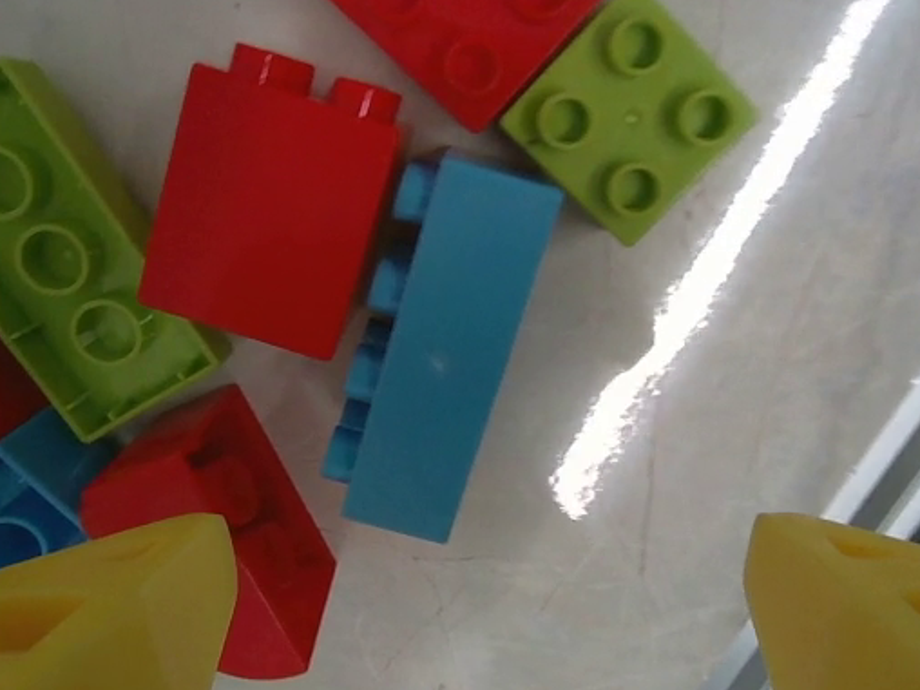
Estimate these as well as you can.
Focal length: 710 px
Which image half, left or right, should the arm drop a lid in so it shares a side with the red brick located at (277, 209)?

left

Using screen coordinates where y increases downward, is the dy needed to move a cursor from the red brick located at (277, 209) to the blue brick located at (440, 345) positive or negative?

positive

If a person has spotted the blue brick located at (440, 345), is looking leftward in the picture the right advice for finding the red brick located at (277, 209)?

yes

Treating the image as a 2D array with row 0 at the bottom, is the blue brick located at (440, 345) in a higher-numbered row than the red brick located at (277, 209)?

no

